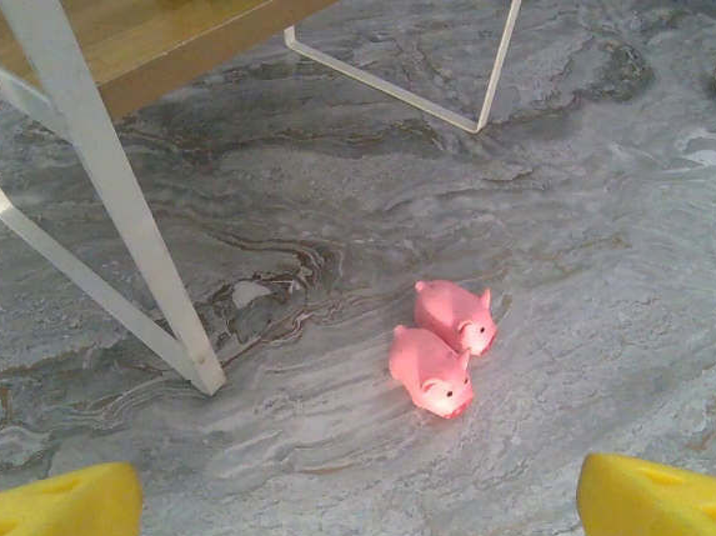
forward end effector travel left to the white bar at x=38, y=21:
0.050 meters
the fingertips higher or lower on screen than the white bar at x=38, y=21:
Lower
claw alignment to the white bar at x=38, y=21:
Left by 0.068 meters, up by 0.081 meters
